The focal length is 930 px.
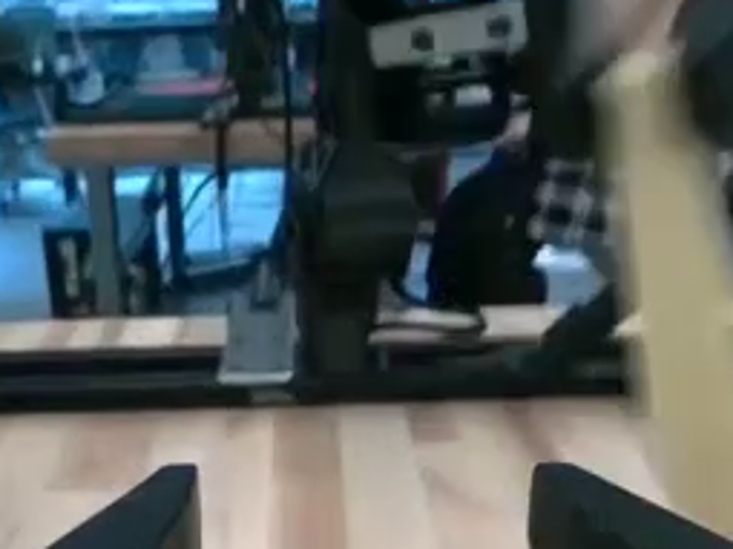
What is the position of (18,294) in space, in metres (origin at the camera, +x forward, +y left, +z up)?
(3.117, 1.200, -0.068)

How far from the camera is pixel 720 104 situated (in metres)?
0.150

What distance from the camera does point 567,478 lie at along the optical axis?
102 mm

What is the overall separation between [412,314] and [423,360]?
0.229 feet

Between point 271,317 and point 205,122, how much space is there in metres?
1.240

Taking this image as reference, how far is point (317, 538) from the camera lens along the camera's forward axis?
47.9 cm

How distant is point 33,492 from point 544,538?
476 millimetres

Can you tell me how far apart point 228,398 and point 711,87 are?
517mm

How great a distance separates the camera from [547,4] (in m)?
0.199

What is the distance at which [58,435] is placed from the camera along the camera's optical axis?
0.590 meters

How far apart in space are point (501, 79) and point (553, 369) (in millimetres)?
431

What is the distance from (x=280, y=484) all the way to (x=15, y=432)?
190mm

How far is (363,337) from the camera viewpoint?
644 mm

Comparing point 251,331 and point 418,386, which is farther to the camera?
point 251,331

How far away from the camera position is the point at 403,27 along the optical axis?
25.4 cm

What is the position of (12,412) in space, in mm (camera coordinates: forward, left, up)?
(618, 244, -95)

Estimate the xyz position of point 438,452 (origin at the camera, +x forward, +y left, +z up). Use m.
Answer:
(0.569, -0.043, -0.109)

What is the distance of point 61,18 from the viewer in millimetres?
3733

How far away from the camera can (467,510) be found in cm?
50.7
